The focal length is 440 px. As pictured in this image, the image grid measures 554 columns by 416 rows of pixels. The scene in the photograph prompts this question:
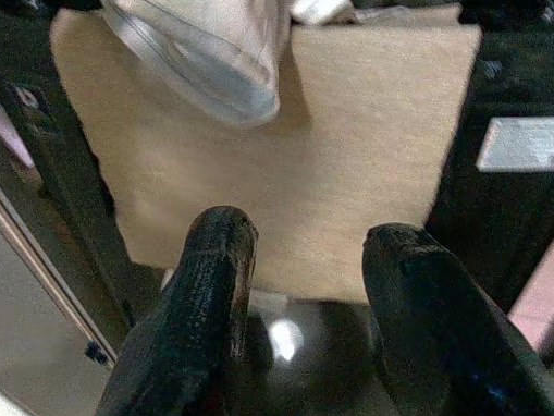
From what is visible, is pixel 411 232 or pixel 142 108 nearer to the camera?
pixel 411 232

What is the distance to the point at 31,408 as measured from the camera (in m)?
0.596

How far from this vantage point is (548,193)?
0.362 metres

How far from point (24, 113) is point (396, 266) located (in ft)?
1.559

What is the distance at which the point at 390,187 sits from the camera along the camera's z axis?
0.368m

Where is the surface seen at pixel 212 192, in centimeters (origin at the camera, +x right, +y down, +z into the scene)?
(-6.0, -1.5, 41.2)

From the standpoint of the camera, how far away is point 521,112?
31.5 cm

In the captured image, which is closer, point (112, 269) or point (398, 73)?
point (398, 73)

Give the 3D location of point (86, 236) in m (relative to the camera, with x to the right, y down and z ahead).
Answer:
(-0.250, 0.038, 0.574)

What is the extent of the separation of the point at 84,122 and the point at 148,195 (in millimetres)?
91

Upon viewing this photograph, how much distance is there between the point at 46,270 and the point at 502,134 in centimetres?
55.7

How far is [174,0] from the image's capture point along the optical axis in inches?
10.93

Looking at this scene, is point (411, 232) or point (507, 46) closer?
point (411, 232)

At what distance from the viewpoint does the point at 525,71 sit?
29.8 centimetres

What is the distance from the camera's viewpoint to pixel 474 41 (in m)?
0.290

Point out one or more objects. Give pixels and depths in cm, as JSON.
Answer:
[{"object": "draped cloth", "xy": [297, 145], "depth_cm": 35.6}]

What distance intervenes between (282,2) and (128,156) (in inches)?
8.33

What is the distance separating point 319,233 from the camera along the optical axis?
1.364ft
